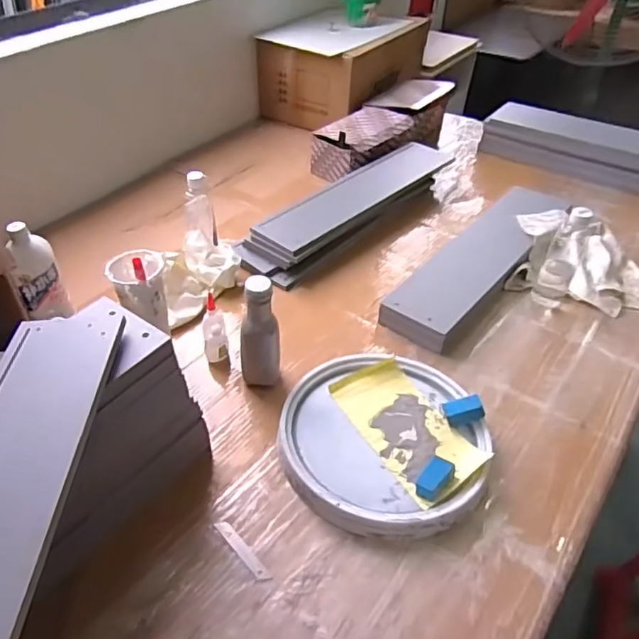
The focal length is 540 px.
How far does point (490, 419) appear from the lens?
0.861 m

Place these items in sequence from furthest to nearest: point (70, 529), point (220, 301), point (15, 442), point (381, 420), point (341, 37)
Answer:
point (341, 37) > point (220, 301) > point (381, 420) > point (70, 529) > point (15, 442)

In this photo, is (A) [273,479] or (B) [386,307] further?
(B) [386,307]

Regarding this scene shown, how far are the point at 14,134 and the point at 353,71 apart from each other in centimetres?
92.2

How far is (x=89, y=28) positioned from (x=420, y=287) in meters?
0.983

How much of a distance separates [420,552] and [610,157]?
1222mm

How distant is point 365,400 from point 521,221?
24.78 inches

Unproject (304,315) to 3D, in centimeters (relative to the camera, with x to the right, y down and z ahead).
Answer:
(-3.3, -0.7, 106.5)

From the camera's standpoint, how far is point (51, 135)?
1.266 metres

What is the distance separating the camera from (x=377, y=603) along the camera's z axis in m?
0.648

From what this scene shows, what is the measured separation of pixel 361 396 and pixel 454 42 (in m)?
1.792

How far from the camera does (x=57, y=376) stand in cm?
55.1

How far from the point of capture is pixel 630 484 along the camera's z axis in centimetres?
169.1

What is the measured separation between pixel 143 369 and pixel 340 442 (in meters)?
0.324

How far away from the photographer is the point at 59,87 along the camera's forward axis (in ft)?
4.049

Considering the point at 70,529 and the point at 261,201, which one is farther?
the point at 261,201

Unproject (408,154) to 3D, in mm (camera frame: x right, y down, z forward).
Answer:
(230, -437, 1479)

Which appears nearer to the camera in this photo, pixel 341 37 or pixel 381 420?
pixel 381 420

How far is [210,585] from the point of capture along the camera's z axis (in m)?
0.652

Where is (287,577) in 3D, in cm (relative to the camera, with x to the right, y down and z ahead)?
(-4.2, 32.4, 66.4)

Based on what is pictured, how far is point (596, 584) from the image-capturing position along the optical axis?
148.9 centimetres

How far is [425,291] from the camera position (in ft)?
3.400

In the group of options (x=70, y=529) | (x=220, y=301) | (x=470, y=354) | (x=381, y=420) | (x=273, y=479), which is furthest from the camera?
(x=220, y=301)
